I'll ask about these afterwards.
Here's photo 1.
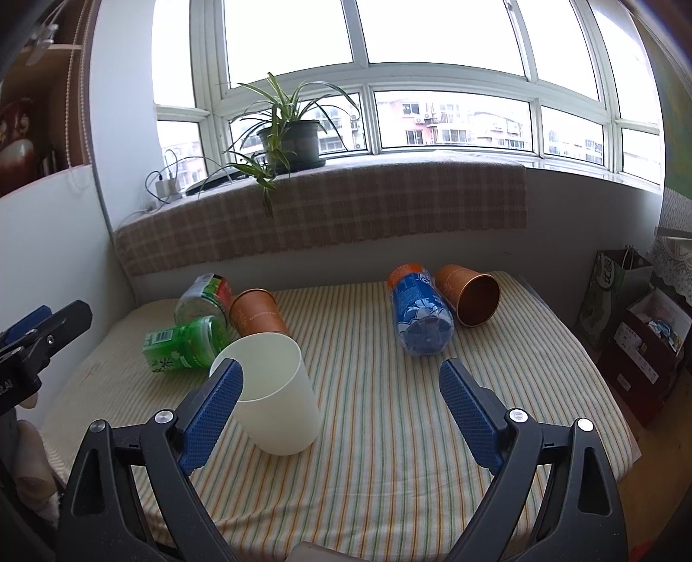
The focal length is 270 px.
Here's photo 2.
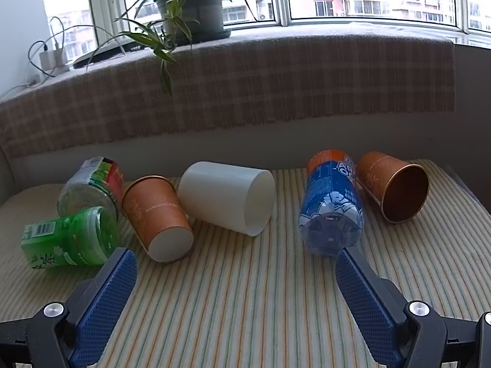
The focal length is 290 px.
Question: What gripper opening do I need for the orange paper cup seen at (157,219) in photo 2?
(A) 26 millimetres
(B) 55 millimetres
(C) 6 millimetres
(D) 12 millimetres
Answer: B

